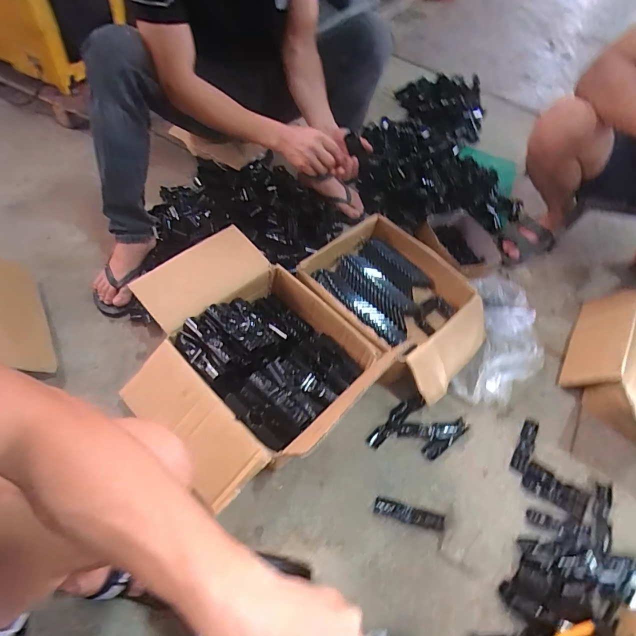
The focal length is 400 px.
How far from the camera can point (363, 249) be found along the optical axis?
3.428 ft

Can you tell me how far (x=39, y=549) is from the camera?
359mm

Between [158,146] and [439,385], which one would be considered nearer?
[439,385]

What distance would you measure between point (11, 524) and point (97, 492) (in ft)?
0.511

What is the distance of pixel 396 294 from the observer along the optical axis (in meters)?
0.977

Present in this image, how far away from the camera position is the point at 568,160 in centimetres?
92.6

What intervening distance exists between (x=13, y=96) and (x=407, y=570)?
169.3 centimetres

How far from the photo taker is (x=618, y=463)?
2.853ft

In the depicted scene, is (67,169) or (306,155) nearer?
(306,155)

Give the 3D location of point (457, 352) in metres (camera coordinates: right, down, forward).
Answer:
(0.315, 0.078, 0.897)

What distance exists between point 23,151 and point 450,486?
1500 millimetres

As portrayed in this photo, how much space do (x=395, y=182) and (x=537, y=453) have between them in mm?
820

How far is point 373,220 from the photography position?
3.247ft

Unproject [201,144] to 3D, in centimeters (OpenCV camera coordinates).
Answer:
(-31.8, -47.3, 108.0)

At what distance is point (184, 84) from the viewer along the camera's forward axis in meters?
0.810

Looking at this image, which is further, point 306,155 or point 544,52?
point 544,52

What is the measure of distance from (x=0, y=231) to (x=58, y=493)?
105.4cm

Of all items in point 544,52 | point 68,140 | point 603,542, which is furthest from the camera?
point 544,52

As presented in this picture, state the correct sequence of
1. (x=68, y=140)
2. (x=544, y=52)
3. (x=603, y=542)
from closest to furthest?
(x=603, y=542) < (x=68, y=140) < (x=544, y=52)

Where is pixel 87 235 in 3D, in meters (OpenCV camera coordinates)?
(-0.584, -0.210, 1.006)

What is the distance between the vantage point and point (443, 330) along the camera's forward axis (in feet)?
2.724

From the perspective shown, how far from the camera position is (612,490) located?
82.2 cm

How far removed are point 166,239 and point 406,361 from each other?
67.3 centimetres
